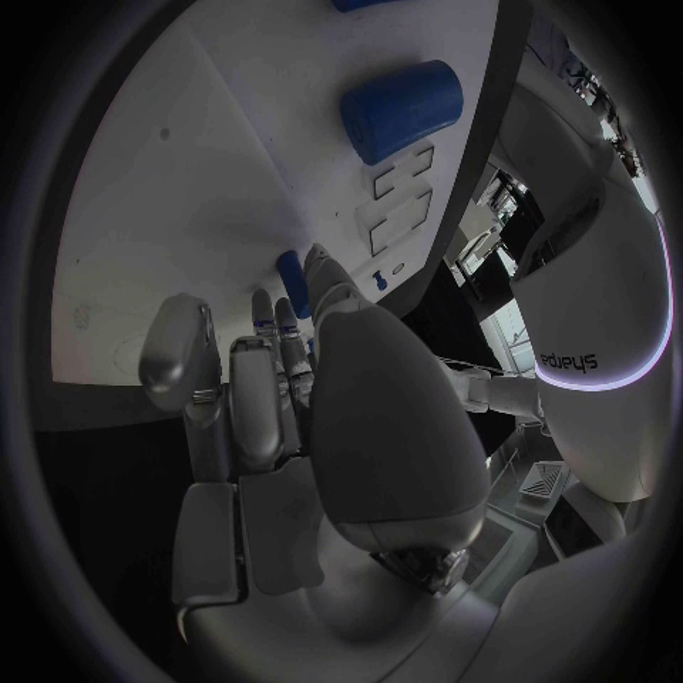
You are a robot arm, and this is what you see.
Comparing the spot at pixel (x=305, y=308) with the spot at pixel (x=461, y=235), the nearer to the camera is the spot at pixel (x=305, y=308).
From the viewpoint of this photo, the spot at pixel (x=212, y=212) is 7.0 cm away.
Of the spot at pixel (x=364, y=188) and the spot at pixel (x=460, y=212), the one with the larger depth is the spot at pixel (x=460, y=212).
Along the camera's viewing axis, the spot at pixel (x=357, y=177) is 11.5 cm out.
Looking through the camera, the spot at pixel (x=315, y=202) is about 11.7 cm away.
